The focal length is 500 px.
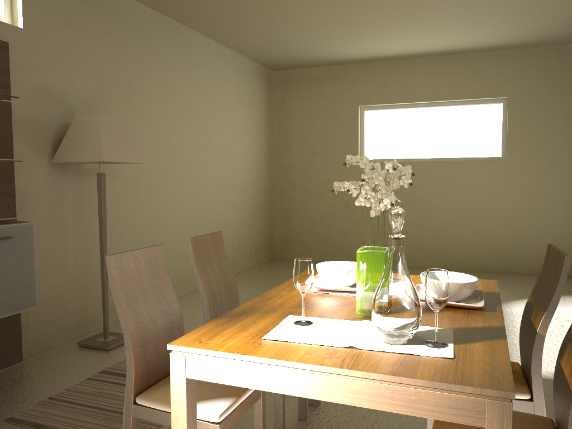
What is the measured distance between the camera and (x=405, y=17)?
5228mm

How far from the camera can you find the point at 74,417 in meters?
2.73

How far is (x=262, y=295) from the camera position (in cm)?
221

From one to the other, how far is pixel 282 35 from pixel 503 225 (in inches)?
152

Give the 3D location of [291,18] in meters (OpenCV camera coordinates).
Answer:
(0.06, -2.07, 5.24)

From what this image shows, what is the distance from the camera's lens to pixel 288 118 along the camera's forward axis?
7772 mm

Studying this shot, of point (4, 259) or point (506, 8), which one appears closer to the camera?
point (4, 259)

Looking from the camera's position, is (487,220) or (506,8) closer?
(506,8)

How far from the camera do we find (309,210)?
7.75 m

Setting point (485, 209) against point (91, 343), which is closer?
point (91, 343)

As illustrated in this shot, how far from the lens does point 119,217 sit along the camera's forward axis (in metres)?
4.55

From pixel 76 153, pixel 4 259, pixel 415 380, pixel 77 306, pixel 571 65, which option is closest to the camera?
pixel 415 380

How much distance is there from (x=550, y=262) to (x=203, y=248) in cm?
161

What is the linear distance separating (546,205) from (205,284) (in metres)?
5.60

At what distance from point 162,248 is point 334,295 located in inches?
31.5

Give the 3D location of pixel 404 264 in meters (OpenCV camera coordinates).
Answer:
(0.36, 0.15, 1.53)

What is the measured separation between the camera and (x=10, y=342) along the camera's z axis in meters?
3.47

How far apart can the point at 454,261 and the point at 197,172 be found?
3.81m

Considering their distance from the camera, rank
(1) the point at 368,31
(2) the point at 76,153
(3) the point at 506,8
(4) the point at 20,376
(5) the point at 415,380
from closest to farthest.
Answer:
(5) the point at 415,380 → (4) the point at 20,376 → (2) the point at 76,153 → (3) the point at 506,8 → (1) the point at 368,31

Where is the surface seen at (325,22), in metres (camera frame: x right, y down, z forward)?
(0.43, -2.08, 5.38)

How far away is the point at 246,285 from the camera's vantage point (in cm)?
611

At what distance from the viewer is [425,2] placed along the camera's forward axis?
15.7 feet

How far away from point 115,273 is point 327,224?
231 inches
